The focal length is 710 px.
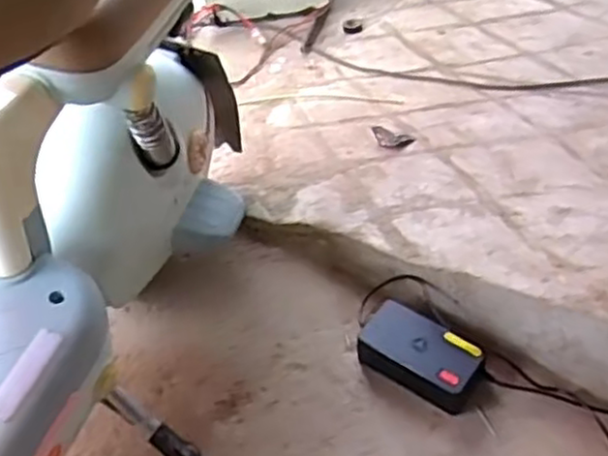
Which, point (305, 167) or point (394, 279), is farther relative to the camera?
point (305, 167)

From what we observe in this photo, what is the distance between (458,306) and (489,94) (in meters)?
0.475

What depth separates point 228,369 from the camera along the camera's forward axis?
1058mm

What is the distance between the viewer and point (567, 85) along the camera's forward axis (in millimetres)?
1285

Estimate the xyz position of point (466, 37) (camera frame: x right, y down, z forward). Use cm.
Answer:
(34.3, -40.4, 149.8)

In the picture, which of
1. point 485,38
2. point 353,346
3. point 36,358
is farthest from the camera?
point 485,38

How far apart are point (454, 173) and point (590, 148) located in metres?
0.215

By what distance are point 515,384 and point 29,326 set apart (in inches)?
24.78

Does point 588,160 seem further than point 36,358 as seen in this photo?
Yes

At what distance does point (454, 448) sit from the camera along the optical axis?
944 mm

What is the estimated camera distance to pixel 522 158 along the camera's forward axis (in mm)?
1156

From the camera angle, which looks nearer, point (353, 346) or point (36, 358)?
point (36, 358)

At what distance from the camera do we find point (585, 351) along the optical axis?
95.0 centimetres

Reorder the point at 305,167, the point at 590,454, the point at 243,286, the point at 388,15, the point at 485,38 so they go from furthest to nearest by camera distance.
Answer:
the point at 388,15 → the point at 485,38 → the point at 305,167 → the point at 243,286 → the point at 590,454

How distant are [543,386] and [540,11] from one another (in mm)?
853

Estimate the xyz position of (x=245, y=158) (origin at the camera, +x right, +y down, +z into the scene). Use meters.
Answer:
(-0.111, -0.133, 1.348)

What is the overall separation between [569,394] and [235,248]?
562mm

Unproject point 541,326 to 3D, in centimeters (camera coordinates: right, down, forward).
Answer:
(32.3, 13.4, 97.1)

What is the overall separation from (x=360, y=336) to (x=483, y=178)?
0.330 meters

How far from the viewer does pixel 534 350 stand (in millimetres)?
1001

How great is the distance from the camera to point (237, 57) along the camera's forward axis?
161.4 centimetres

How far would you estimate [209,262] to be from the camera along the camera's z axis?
1.200 meters

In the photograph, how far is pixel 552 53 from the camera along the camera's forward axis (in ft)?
4.639
